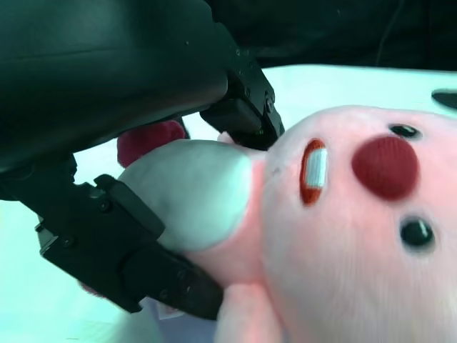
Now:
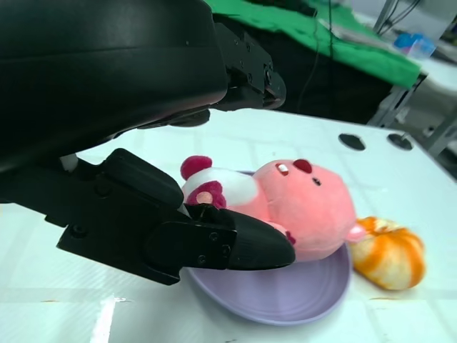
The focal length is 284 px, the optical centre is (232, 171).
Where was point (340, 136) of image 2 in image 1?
[437, 94]
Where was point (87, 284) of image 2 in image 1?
[33, 311]
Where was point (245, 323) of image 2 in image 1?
out of view
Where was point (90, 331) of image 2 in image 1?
out of view
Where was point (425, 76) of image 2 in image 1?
out of view
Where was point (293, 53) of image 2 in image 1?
out of view
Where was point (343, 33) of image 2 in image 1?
out of view
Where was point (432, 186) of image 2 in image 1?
out of view
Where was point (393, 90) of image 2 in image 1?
out of view
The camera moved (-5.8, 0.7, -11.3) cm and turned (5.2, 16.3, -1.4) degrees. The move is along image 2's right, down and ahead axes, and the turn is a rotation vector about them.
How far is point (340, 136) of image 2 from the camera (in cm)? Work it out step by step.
In image 1: (437, 94)
Lens distortion: small
With the camera's turn undone = (437, 94) rotated by (-5.2, -16.3, 1.4) degrees = (332, 133)
Parallax in x = 332 - 340 = -8 px, too small to triangulate
Estimated depth ≈ 59.0 cm
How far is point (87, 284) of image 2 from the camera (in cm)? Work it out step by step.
In image 1: (33, 311)
Lens distortion: small
With the camera's turn undone = (33, 311) rotated by (-5.2, -16.3, 1.4) degrees = (-149, 390)
Parallax in x = -149 - 87 = -236 px
Pixels from centre = -149 - 232 = -381 px
Depth = (focal length * move right - pixels from centre * move ahead) / parallax = (284 * (-5.8) - (-381) * (-11.3)) / (-236) = (-1647.2 - 4305.3) / (-236) = -5952.5 / (-236) = 25.2 cm
